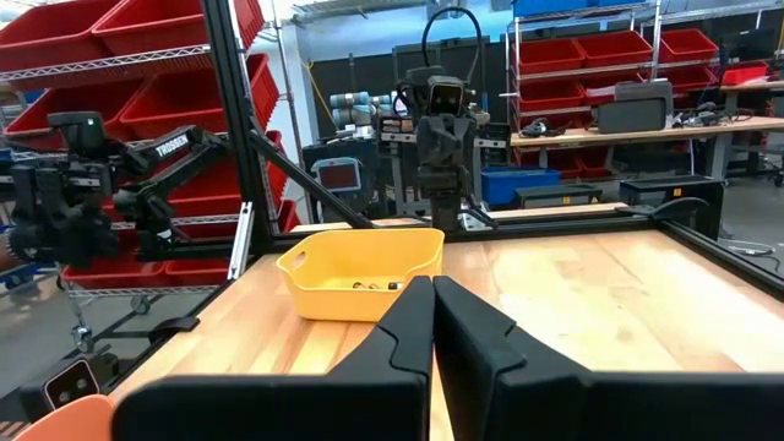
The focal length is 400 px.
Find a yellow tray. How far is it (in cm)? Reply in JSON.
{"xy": [338, 259], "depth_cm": 58.4}
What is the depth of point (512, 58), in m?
3.439
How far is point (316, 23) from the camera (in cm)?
399.8
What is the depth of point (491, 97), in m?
3.641
